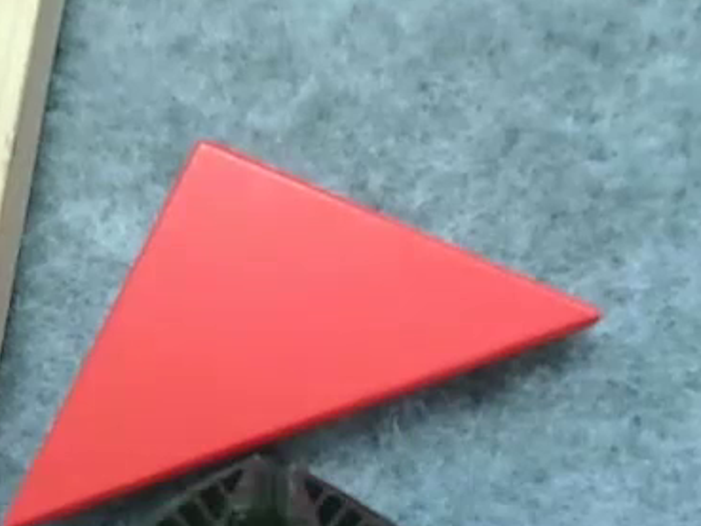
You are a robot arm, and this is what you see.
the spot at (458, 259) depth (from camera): 13 cm
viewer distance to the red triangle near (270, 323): 13 cm
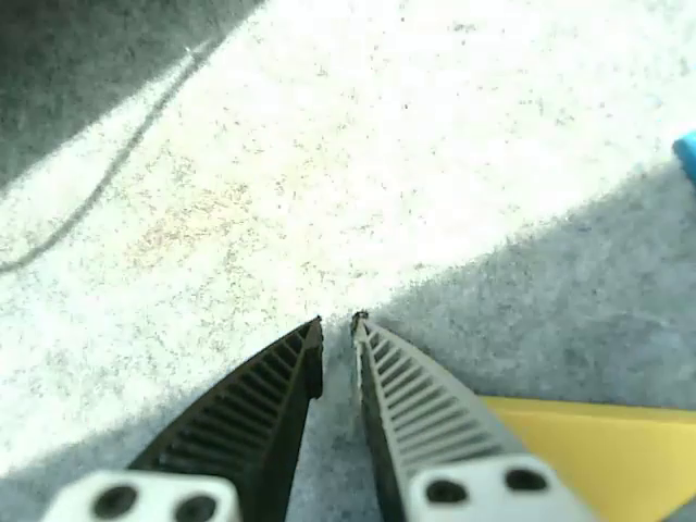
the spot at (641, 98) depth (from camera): 12 cm
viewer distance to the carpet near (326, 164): 13 cm
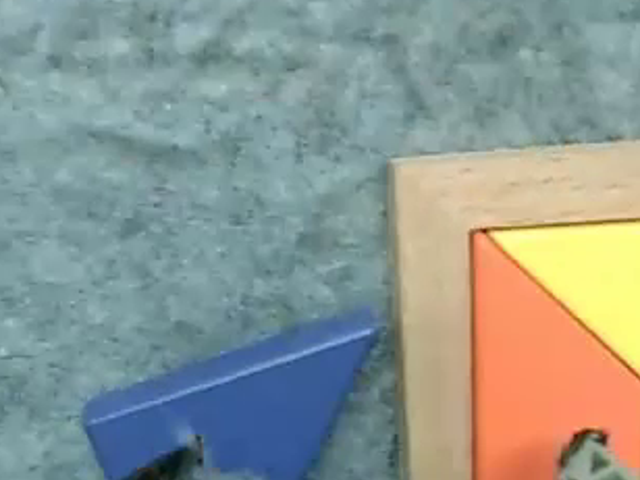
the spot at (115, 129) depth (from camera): 13 cm
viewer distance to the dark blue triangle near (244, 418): 13 cm
